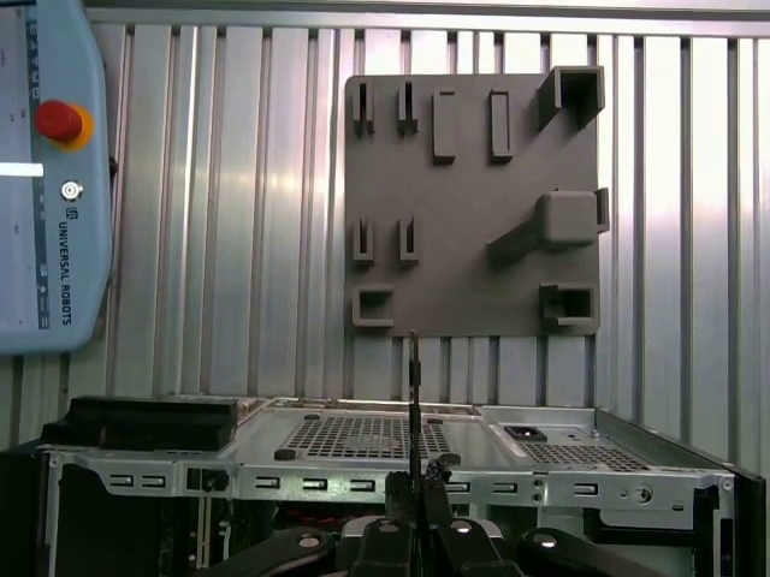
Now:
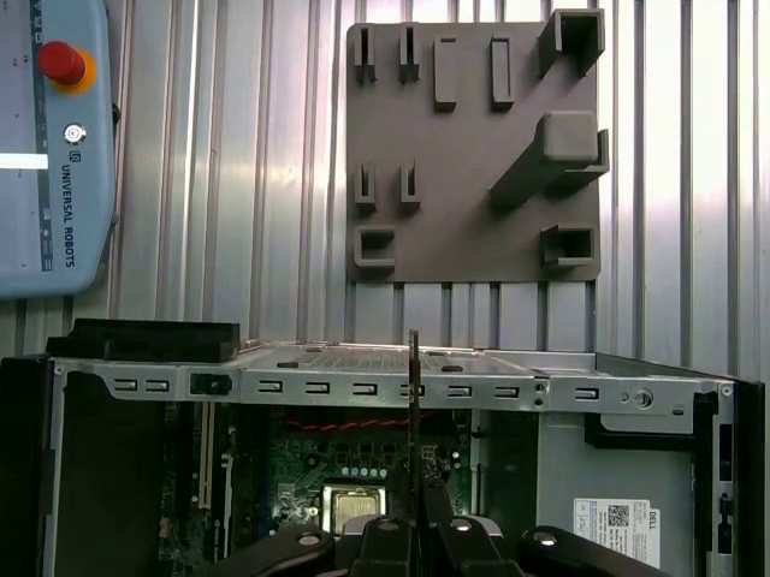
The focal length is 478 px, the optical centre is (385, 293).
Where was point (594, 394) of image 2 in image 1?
[593, 490]
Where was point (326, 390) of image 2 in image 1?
[323, 486]
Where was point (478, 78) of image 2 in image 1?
[477, 130]
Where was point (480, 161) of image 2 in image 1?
[479, 214]
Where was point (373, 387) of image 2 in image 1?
[371, 483]
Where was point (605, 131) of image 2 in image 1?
[605, 189]
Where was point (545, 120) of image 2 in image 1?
[545, 202]
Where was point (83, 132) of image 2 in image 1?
[80, 189]
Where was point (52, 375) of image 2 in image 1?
[47, 468]
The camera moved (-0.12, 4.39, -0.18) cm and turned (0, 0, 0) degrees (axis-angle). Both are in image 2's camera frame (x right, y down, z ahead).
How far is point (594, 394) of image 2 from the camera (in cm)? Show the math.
Same point in image 1: (593, 490)
Lens distortion: small
Without the rotation = (593, 490) rotated by (0, 0, 0) degrees = (593, 490)
Disparity in y = 490 - 394 = 96 px
Pixels from centre = 490 - 293 = 197 px
Depth = (focal length * move down - pixels from centre * move ahead) / disparity = (478 * 4.39 - 197 * (-0.18)) / 96 = (2098.42 - (-35.46)) / 96 = 2133.88 / 96 = 22.2 cm
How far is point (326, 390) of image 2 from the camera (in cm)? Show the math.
Same point in image 1: (323, 486)
Lens distortion: small
Without the rotation = (323, 486) rotated by (0, 0, 0) degrees = (323, 486)
Disparity in y = 486 - 390 = 96 px
Pixels from centre = 486 - 293 = 193 px
Depth = (focal length * move down - pixels from centre * move ahead) / disparity = (478 * 4.39 - 193 * (-0.18)) / 96 = (2098.42 - (-34.74)) / 96 = 2133.16 / 96 = 22.2 cm
